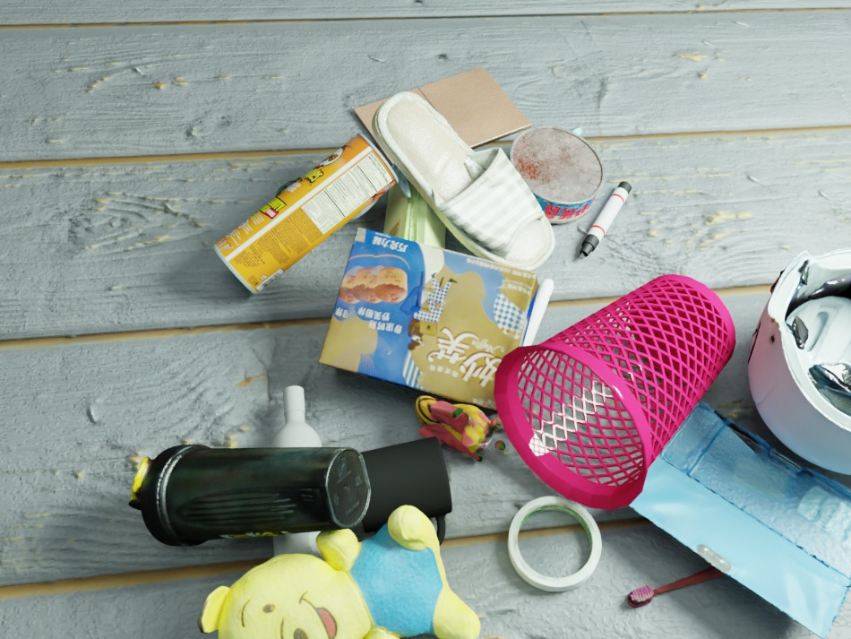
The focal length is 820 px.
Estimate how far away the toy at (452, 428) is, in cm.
86.1
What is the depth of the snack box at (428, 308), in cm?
90.2
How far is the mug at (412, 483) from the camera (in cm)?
81.8
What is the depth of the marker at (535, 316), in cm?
97.7
